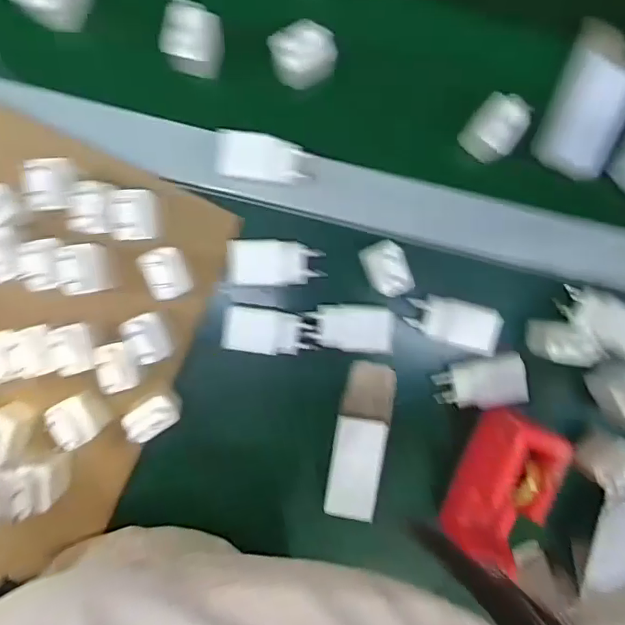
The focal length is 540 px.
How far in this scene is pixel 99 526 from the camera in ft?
1.642

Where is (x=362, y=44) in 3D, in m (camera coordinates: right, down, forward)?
(0.064, -0.344, 0.693)

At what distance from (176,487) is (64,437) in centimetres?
11.4

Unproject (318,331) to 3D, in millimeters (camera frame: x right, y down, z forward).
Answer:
(6, 17, 483)

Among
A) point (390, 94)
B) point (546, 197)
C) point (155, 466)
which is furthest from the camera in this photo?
point (390, 94)

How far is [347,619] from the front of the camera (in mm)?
256

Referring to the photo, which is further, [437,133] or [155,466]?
[437,133]

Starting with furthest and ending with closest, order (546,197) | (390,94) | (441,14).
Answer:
(390,94), (441,14), (546,197)

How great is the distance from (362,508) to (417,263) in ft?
0.897

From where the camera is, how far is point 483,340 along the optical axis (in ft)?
1.579

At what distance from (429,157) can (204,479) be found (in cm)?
46.4

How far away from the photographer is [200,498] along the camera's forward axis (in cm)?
49.2

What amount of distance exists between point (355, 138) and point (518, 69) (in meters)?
0.238

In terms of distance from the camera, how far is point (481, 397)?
489mm

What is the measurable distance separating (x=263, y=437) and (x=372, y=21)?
52.5cm

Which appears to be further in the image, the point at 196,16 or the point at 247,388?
the point at 247,388

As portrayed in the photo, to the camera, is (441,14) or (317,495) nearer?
(317,495)

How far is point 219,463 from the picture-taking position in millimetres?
497

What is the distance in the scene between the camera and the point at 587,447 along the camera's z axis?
1.670ft

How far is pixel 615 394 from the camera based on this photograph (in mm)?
477

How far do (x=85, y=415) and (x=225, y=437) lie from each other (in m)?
0.124

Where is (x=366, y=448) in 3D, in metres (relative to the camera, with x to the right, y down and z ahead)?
(0.047, 0.120, 0.476)

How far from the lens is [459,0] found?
600 mm
